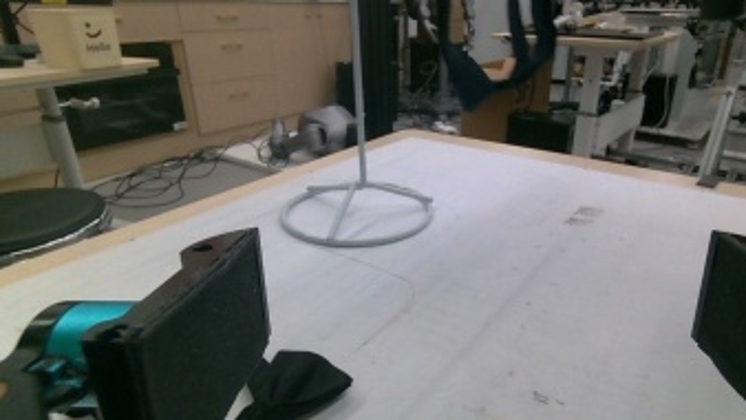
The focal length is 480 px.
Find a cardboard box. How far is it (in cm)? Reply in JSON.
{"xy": [76, 32], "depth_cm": 124.7}
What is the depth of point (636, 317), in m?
0.30
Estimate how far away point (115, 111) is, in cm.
236.4
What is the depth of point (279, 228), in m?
0.41
